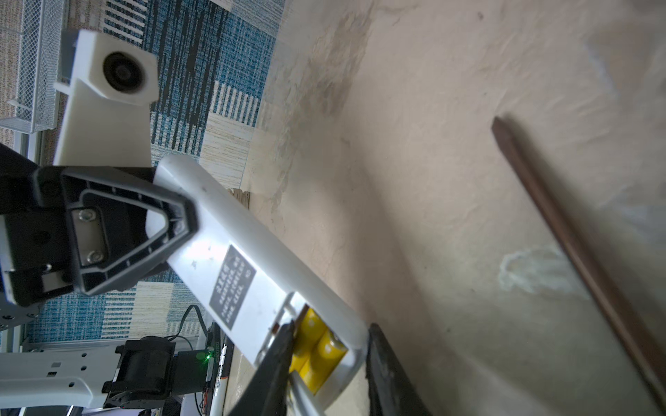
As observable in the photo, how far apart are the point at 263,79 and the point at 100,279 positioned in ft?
1.92

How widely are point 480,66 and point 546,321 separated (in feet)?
0.28

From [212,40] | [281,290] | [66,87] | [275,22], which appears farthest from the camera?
[275,22]

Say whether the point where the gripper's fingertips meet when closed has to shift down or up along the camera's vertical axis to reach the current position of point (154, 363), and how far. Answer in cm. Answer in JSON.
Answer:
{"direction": "down", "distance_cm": 18.7}

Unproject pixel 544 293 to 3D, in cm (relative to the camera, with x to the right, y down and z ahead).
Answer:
(5.8, 2.2, 6.3)

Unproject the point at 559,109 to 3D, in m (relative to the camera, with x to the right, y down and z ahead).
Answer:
(0.066, -0.026, 0.067)

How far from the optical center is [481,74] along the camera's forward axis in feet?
0.29

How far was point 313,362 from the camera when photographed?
0.285 ft

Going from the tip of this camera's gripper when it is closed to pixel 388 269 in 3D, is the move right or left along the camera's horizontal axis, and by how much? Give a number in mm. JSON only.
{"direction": "right", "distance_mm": 29}

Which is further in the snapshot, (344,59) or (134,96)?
(344,59)

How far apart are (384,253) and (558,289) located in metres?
0.07

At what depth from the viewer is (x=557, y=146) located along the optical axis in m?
0.07

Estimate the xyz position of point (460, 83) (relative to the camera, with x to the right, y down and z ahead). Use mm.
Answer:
(54, -47, 97)

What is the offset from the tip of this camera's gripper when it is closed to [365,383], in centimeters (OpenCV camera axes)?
(1.8, 3.0, 1.9)

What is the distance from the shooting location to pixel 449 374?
8.0 cm

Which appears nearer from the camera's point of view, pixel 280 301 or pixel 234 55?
pixel 280 301

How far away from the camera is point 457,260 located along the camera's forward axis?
0.09 meters

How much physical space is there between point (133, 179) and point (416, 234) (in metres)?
0.14

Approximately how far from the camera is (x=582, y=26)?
0.217ft

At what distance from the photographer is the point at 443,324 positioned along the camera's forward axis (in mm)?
86

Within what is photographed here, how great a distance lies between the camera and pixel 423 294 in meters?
0.09

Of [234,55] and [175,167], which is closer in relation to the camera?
[175,167]

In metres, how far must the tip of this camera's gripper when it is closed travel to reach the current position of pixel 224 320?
0.05

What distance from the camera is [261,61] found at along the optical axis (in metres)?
0.58

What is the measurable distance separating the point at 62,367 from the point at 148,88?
0.41 meters

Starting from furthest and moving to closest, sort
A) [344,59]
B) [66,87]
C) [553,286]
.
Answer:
[344,59], [66,87], [553,286]

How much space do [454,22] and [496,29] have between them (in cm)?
2.4
